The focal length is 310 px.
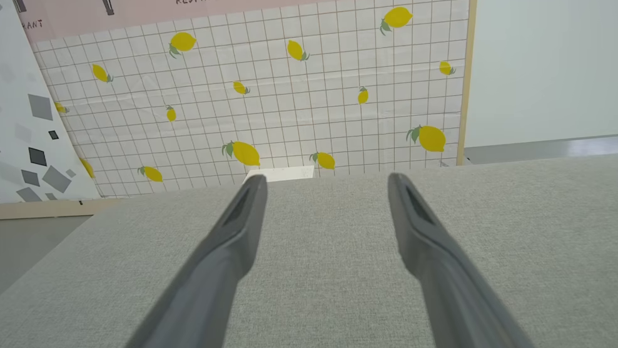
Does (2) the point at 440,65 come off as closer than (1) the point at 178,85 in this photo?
Yes

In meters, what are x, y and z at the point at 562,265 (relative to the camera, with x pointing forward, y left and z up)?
(0.261, -0.220, -0.080)

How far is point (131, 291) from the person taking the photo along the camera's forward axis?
0.308m

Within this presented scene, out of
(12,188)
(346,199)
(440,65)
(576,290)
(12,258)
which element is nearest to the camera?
(576,290)

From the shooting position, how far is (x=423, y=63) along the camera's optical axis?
2.784ft

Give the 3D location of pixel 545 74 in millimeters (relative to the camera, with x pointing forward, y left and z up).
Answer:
(992, -791, 333)

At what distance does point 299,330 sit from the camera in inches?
9.53

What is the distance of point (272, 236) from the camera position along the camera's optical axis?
0.349 meters

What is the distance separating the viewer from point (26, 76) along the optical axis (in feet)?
3.044

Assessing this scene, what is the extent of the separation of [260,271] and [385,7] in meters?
0.767

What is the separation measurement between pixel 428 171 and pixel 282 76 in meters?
0.577

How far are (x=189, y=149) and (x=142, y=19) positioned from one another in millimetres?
402

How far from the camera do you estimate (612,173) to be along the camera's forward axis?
38.5 cm

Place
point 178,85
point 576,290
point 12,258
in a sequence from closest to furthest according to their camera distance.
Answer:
point 576,290 < point 178,85 < point 12,258

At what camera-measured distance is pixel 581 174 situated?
39.1 centimetres

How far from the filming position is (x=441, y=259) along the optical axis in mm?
91

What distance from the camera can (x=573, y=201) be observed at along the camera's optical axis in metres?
0.339

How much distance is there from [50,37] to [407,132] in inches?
43.33

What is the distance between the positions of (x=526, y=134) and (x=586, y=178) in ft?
2.781

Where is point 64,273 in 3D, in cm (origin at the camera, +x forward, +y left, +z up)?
(35.7, 28.6, -11.7)

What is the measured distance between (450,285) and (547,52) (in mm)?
1224

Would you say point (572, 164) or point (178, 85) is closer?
point (572, 164)

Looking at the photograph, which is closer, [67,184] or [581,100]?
[581,100]
